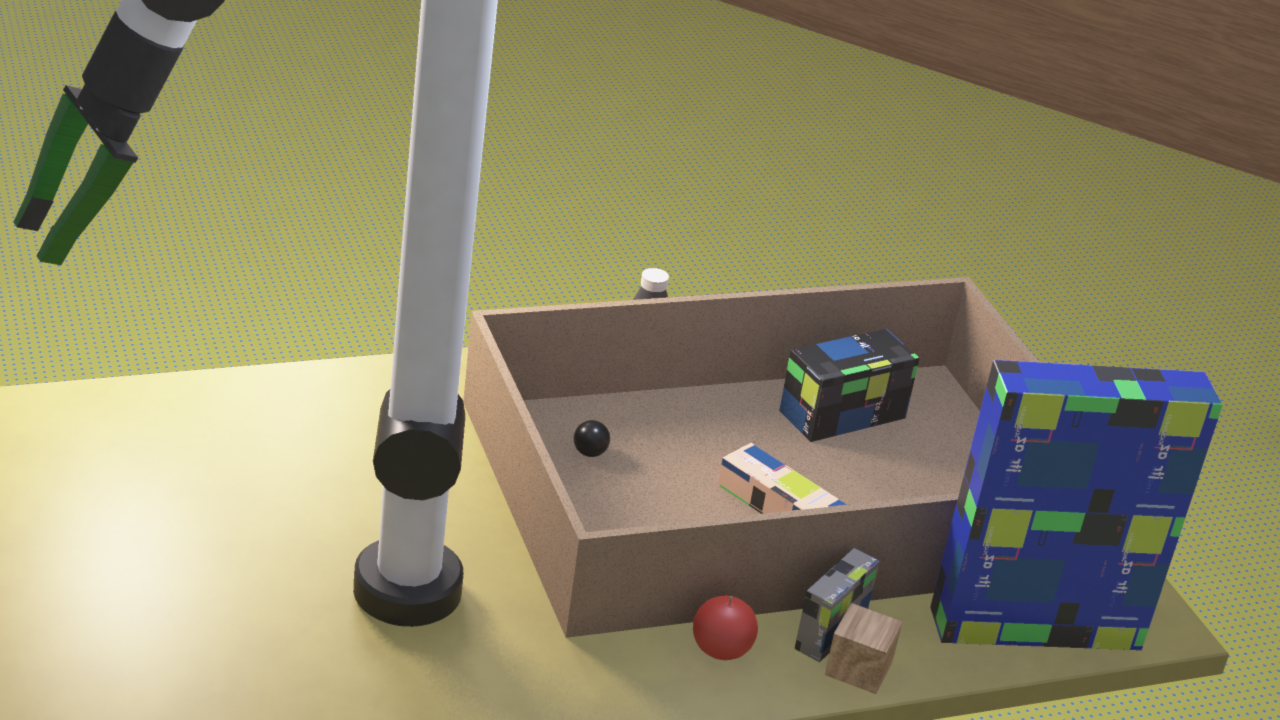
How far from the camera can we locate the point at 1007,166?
5.080 meters

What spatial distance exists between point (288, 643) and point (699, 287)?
8.279 ft

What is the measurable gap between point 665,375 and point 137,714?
76.7 centimetres

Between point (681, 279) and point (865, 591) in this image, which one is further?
point (681, 279)

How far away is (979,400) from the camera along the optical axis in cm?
245.5

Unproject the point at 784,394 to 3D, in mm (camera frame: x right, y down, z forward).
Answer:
(163, 39, 2387)

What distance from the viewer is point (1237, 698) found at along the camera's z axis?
3.527 meters

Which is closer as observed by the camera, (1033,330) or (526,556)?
(526,556)

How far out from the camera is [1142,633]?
2.115m

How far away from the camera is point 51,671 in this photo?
1.912m

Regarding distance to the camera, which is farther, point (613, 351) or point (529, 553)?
point (613, 351)

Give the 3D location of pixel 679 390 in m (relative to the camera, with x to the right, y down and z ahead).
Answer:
(0.045, 0.035, 2.415)

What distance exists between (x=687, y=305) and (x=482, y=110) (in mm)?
639

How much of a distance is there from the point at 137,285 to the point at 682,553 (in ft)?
7.884

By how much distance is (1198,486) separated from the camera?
4.038 metres

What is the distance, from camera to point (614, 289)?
14.370 ft

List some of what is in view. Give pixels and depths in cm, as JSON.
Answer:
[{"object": "box", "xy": [1072, 504], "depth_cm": 201.6}]

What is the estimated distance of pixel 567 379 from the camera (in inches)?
93.02
